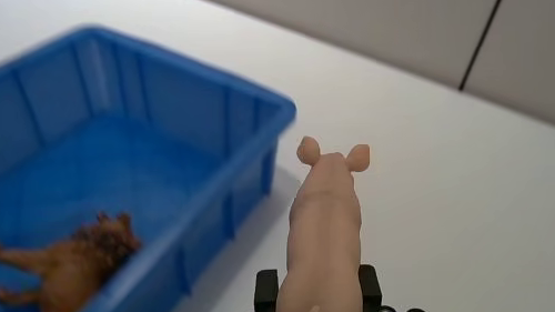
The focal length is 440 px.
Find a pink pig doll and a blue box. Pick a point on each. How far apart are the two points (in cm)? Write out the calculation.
Pink pig doll: at (324, 227), depth ≈ 16.3 cm
Blue box: at (233, 99), depth ≈ 29.8 cm
Difference in the image plane ≈ 8.9 cm
Depth difference = 29.8 - 16.3 = 13.5 cm
Straight-line distance = sqrt(difference in the image plane^2 + depth difference^2) = sqrt(8.9^2 + 13.5^2) = 16.2 cm
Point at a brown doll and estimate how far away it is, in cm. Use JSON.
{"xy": [62, 288], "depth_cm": 21.5}
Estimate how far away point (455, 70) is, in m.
0.46
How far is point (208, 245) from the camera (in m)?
0.25
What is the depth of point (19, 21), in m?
0.45
